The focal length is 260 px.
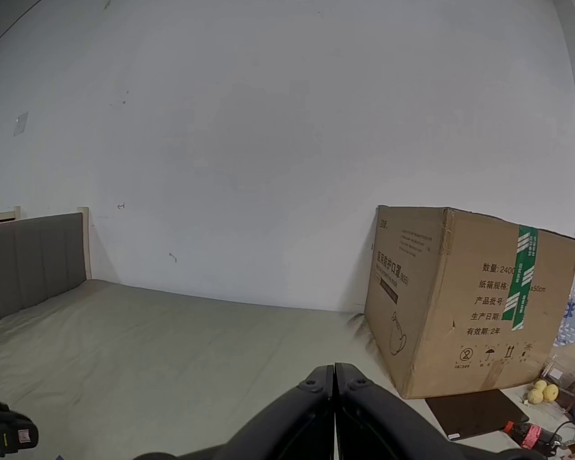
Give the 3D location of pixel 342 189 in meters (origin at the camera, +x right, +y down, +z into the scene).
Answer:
(0.233, -0.176, 1.085)

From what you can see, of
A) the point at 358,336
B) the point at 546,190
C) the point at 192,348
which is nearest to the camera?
the point at 192,348

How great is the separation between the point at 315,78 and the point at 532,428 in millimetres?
1442

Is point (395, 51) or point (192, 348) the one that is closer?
point (192, 348)

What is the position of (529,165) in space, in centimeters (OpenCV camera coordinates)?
(128.1, -40.5, 94.8)

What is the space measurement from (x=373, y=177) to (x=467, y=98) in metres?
0.672

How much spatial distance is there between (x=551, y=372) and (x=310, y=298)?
1.029 metres

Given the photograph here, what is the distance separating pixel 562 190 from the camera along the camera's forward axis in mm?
925

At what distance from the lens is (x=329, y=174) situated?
3.554 ft

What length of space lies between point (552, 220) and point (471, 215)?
48.81 inches

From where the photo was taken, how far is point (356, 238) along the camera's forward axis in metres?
1.098

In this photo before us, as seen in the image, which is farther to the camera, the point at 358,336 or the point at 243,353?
the point at 358,336

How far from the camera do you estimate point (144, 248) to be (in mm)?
1195

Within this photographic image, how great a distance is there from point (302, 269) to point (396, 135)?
738 millimetres

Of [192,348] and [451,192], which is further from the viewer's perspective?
[451,192]

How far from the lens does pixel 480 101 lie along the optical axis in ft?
3.136

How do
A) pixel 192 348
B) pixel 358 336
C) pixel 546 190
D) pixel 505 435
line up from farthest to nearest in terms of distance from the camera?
pixel 546 190 > pixel 358 336 > pixel 192 348 > pixel 505 435

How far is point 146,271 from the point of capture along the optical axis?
1.205m

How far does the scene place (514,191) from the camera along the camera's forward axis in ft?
3.215

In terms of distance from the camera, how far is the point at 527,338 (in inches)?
18.15

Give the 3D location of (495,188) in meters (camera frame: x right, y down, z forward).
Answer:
(1.020, -0.238, 0.995)

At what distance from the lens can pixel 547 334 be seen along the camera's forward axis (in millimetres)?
450

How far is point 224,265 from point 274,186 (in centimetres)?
41.8
